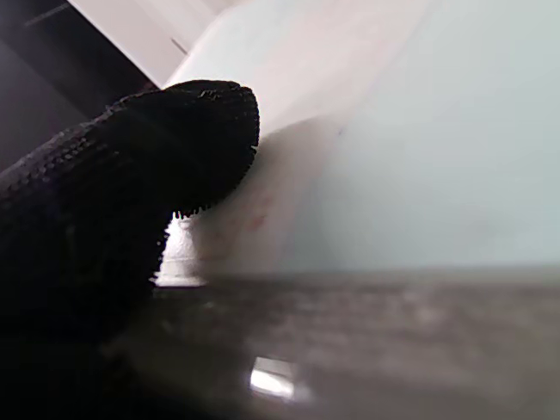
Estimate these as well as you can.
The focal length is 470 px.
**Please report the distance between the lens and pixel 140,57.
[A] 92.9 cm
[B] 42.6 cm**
[A] 92.9 cm

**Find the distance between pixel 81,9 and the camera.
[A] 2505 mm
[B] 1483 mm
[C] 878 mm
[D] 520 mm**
[C] 878 mm

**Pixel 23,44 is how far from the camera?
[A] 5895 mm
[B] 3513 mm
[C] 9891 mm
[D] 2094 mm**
[D] 2094 mm

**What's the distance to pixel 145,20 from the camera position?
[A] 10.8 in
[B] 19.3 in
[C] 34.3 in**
[C] 34.3 in

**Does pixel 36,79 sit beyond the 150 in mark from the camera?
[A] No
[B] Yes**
[A] No

